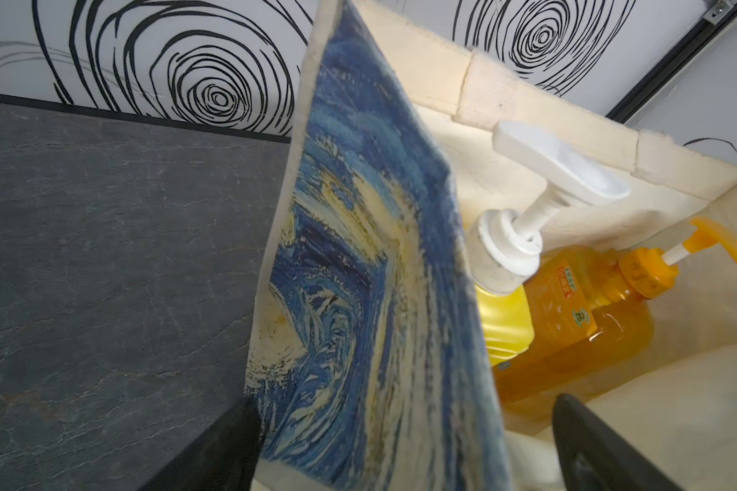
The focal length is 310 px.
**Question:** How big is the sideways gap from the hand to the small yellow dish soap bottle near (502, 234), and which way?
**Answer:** 4.2 centimetres to the right.

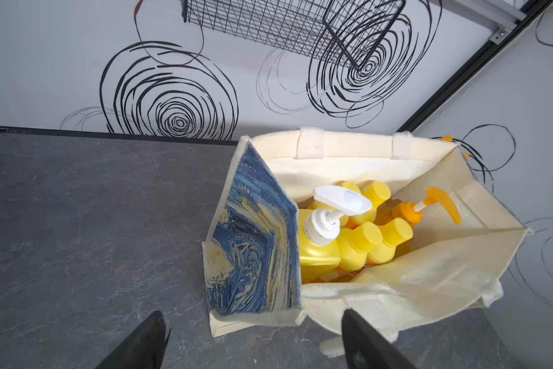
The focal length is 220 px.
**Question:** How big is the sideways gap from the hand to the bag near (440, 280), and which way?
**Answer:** 20.6 centimetres to the right.

